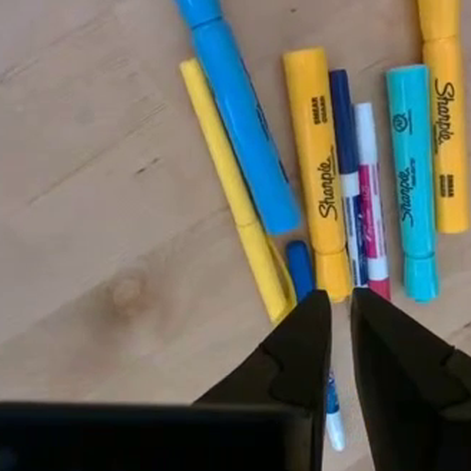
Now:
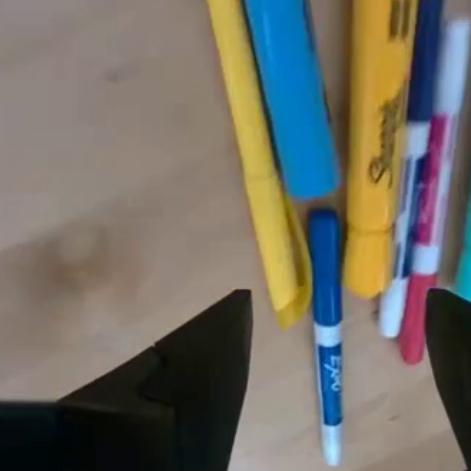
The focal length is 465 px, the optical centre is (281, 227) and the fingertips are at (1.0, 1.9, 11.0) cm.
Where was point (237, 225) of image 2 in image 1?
[235, 260]
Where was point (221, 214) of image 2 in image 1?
[223, 253]
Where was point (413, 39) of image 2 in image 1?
[332, 121]
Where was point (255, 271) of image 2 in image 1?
[253, 292]
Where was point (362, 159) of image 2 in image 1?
[314, 202]
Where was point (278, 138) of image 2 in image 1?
[255, 196]
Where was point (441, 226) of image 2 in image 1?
[382, 242]
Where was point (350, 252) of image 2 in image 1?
[318, 270]
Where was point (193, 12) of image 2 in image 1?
[189, 124]
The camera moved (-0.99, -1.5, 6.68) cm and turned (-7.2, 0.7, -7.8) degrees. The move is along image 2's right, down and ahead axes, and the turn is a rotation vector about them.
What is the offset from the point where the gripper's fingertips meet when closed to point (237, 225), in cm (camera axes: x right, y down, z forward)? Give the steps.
In image 1: (235, 260)
Lens distortion: small
With the camera's turn undone = (235, 260) rotated by (7.2, -0.7, 7.8) degrees = (229, 195)
Parallax in y = 195 - 225 = -30 px
Pixels from centre = 195 - 227 = -32 px
Depth = (focal length · move down - pixels from centre · move ahead) / parallax = (465 · (-1.5) - (-32) · 6.68) / (-30) = (-697.5 - (-213.76)) / (-30) = -483.74 / (-30) = 16.1 cm
Right of the camera = (x - centre x) · depth / focal length = (237 - 281) · 16.1 / 465 = -1.5 cm
Down from the camera = (y - centre y) · depth / focal length = (225 - 227) · 16.1 / 465 = -0.1 cm
From the fingertips = (right, down, depth) - fingertips = (-1.5, -0.1, 16.1) - (1.0, 1.9, 11.0) = (-2.5, -2.0, 5.1) cm
Between the fingers? no
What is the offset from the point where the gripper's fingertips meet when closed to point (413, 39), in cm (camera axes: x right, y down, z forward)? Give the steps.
In image 1: (332, 121)
Lens distortion: small
With the camera's turn undone = (332, 121) rotated by (7.2, -0.7, 7.8) degrees = (346, 66)
Parallax in x = 346 - 413 = -67 px
Pixels from centre = 346 - 281 = 65 px
Depth = (focal length · move right - pixels from centre · move ahead) / parallax = (465 · (-0.99) - 65 · 6.68) / (-67) = (-460.35 - 434.2) / (-67) = -894.55 / (-67) = 13.4 cm
Right of the camera = (x - centre x) · depth / focal length = (413 - 281) · 13.4 / 465 = 3.8 cm
Down from the camera = (y - centre y) · depth / focal length = (39 - 227) · 13.4 / 465 = -5.4 cm
From the fingertips = (right, down, depth) - fingertips = (3.8, -5.4, 13.4) - (1.0, 1.9, 11.0) = (2.8, -7.3, 2.4) cm
Between the fingers? no
